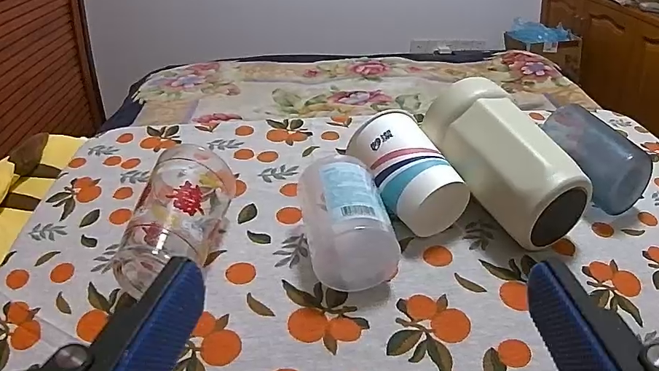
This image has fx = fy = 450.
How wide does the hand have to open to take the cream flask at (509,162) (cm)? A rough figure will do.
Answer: 7 cm.
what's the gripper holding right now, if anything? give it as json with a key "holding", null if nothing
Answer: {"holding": null}
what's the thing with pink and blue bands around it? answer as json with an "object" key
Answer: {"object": "paper cup"}
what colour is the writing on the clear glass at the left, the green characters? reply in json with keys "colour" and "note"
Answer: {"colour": "red", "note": "the characters on the clear glass are red, not green"}
